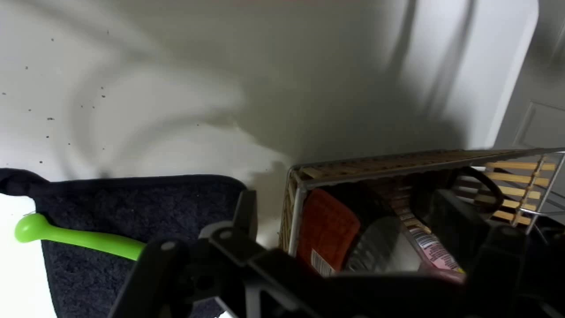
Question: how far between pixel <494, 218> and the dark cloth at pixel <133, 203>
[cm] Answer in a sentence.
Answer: Pixel <494, 218> and the dark cloth at pixel <133, 203> sit about 39.3 centimeters from each other.

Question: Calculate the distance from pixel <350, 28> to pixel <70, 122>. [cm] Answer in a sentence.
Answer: A string stretched from pixel <350, 28> to pixel <70, 122> would measure 21.8 centimeters.

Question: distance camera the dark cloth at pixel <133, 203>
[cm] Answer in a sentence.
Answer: The distance from the camera to the dark cloth at pixel <133, 203> is 23.6 centimeters.

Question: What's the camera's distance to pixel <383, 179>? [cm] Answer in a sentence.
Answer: Along the camera's viewing axis, pixel <383, 179> is 35.6 centimeters out.

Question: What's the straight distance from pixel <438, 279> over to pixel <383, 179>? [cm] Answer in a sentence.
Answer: Taking depth into account, pixel <438, 279> and pixel <383, 179> are 26.9 centimeters apart.

